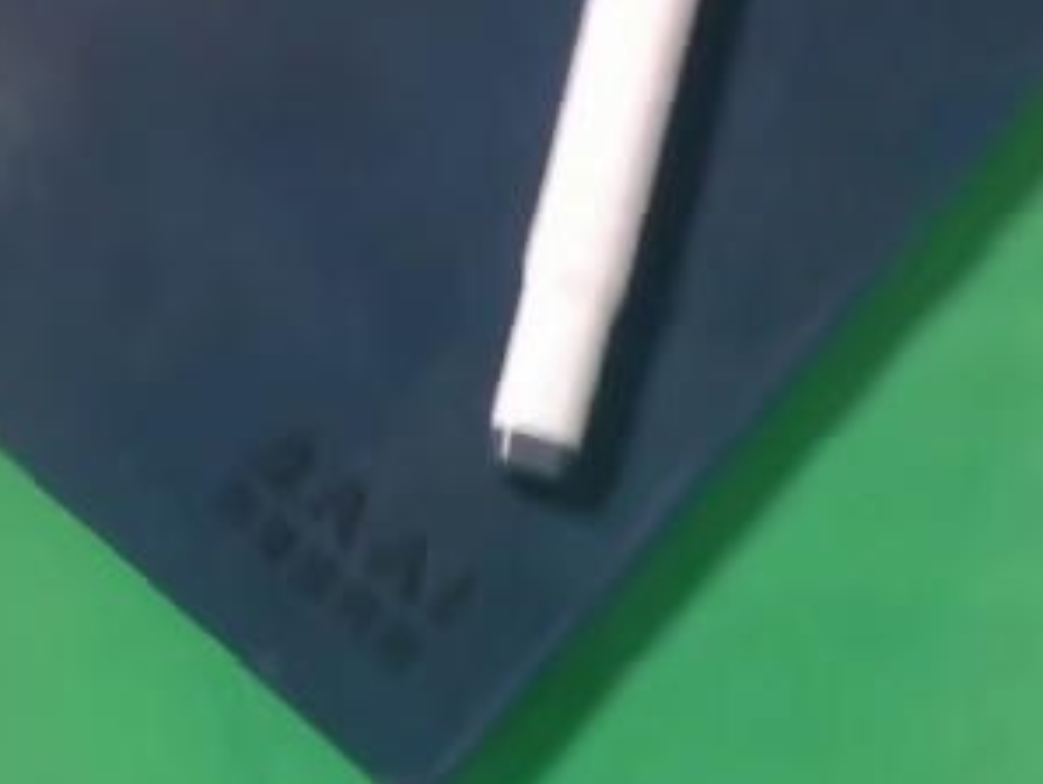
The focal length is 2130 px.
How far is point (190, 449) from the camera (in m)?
0.339
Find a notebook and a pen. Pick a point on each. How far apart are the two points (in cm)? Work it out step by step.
Notebook: at (159, 152), depth: about 34.4 cm
Pen: at (649, 12), depth: about 32.7 cm
Offset in the image plane: about 8.0 cm
Depth offset = 34.4 - 32.7 = 1.7 cm
Distance = sqrt(offset in the image plane^2 + depth offset^2) = sqrt(8.0^2 + 1.7^2) = 8.2 cm
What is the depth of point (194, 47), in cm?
34.6
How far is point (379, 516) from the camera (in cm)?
33.6
